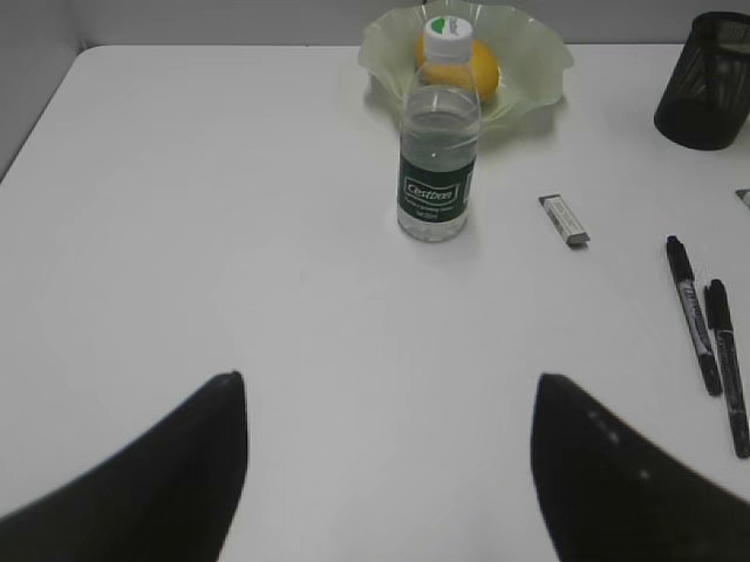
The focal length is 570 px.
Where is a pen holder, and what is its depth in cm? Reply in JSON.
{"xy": [701, 114], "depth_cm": 53.8}
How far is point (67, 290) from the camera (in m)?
0.438
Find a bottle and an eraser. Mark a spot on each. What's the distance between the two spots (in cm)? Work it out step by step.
Bottle: at (441, 123), depth ≈ 39.8 cm
Eraser: at (564, 219), depth ≈ 48.5 cm
Gap across the image ≈ 12.8 cm
Depth gap = 48.5 − 39.8 = 8.7 cm
Distance = √(gap across the image² + depth gap²) = √(12.8² + 8.7²) = 15.5 cm
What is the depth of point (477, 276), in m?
0.454
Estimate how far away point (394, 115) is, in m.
0.594
